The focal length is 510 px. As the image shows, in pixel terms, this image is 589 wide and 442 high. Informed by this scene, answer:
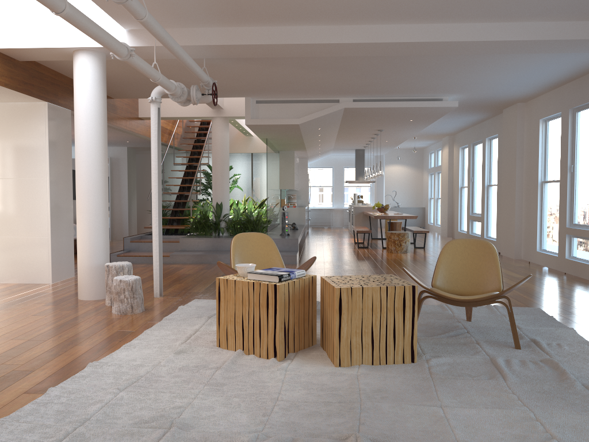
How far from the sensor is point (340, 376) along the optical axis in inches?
122

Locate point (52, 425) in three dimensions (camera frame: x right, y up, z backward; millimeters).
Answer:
(-1152, -972, -2424)

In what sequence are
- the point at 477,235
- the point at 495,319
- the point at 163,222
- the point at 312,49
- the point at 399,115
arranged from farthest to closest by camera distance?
the point at 477,235 > the point at 163,222 > the point at 399,115 > the point at 312,49 > the point at 495,319

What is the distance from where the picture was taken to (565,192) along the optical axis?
7348 millimetres

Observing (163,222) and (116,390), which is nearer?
(116,390)

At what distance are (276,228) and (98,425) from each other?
9.15 metres

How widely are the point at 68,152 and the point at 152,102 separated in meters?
2.10

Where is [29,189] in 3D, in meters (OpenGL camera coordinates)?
(-3.33, 0.40, -6.41)

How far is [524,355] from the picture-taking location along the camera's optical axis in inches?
138

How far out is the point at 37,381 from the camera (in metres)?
3.03

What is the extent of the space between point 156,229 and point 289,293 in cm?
255

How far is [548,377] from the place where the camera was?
10.1 feet

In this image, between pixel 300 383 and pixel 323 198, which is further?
pixel 323 198

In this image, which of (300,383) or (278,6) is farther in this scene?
(278,6)

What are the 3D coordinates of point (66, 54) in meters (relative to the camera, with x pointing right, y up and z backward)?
(-2.45, 1.79, -5.48)

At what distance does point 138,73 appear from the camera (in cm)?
669

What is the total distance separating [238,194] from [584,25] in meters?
10.0

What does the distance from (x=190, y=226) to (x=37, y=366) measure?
254 inches

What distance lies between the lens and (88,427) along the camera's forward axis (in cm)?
237

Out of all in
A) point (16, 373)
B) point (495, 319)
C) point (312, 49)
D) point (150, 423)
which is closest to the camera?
point (150, 423)

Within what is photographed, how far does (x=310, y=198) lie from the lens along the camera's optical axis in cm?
1833

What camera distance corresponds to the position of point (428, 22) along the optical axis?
498 cm

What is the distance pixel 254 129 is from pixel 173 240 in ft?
8.11
